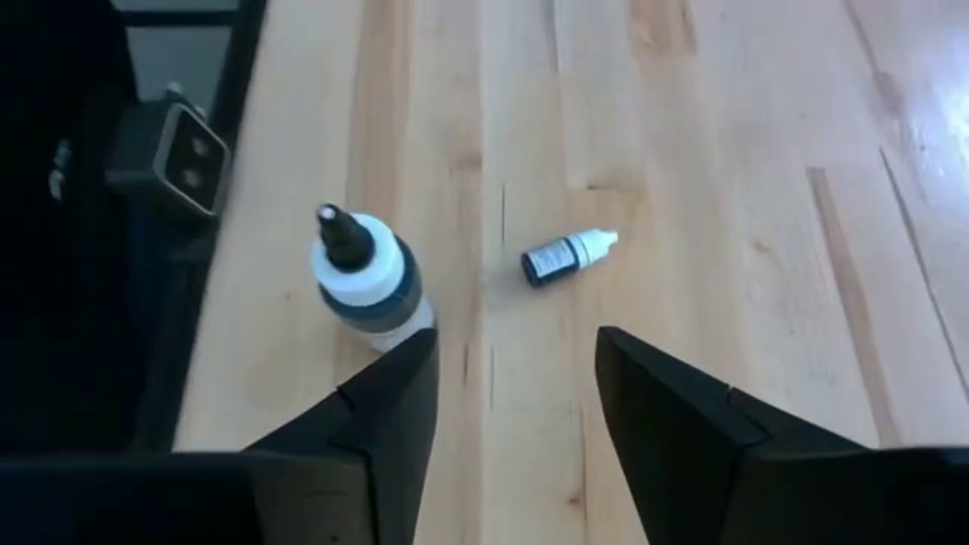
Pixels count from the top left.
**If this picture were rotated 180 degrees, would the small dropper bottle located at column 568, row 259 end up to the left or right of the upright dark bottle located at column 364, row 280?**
Left

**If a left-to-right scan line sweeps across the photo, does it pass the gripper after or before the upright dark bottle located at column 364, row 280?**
After

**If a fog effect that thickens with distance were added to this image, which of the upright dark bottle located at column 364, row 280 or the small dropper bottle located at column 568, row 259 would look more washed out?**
The small dropper bottle

